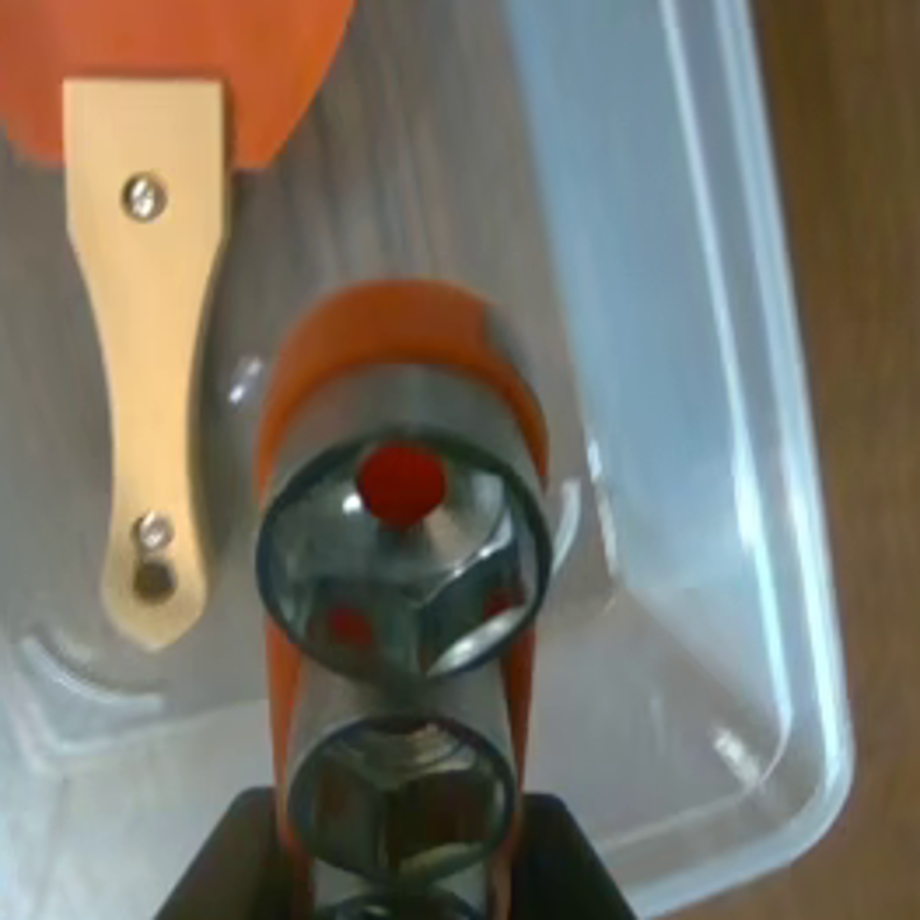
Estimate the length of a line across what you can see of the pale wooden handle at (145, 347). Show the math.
Physical size ≈ 12.9 cm
Opposite edges: (145, 82), (145, 645)
Size in the image = 645 − 82 = 563 px
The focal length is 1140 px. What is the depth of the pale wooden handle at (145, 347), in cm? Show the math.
Distance from the camera = focal length × physical size / size in the image = 1140 × 12.9 / 563 = 26.1 cm
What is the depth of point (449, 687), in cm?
6.7
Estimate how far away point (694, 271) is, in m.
0.288
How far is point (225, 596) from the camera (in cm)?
29.2
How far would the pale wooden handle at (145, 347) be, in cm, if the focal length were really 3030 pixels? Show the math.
Distance from the camera = focal length × physical size / size in the image = 3030 × 12.9 / 563 = 69.4 cm
